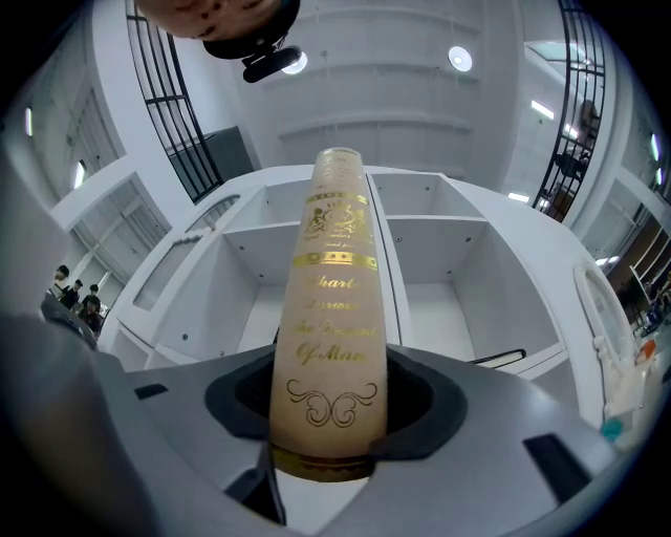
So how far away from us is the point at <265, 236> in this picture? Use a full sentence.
The distance between the lens and the point at <265, 236> is 378 mm.
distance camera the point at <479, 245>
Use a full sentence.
From the lens, the point at <479, 245> is about 314 mm away.
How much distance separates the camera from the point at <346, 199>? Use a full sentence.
From the viewpoint of this photo, the point at <346, 199> is 98 mm away.
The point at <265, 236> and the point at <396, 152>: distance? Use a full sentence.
Going straight from the point at <265, 236> to the point at <396, 152> covers 4721 mm.
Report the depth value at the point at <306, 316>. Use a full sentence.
The distance from the camera to the point at <306, 316> is 62 mm.
